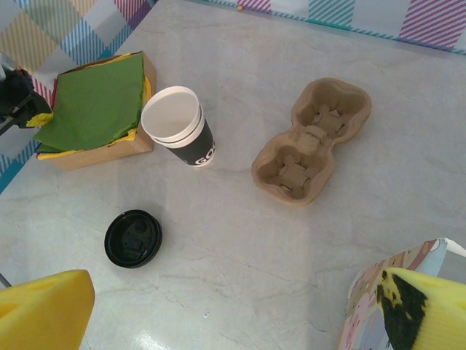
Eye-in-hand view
Which side of the image centre is crowded by the black lid, right or left?
(A) left
(B) right
-> (A)
Does a band rising from the image's bottom edge touch the cup before it touches the black lid?
(A) yes
(B) no
-> (B)
